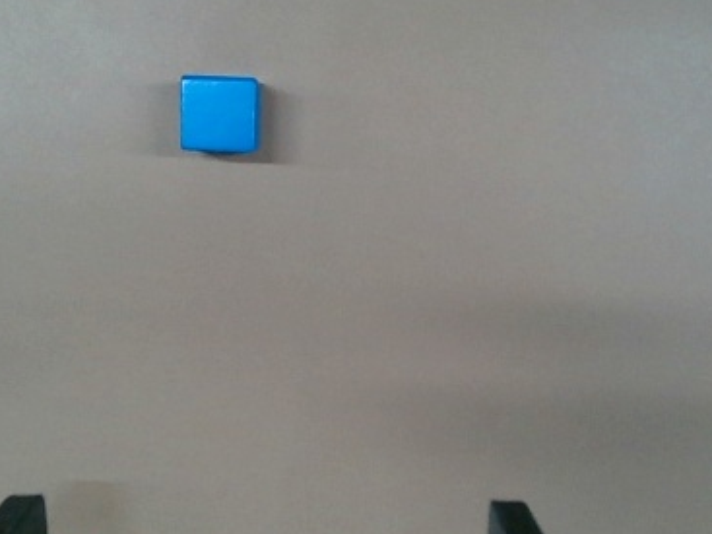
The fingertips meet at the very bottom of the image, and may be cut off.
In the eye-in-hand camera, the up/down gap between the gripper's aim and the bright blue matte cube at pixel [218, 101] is 0.116 m up.
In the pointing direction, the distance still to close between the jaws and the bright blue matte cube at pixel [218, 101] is 0.354 m.
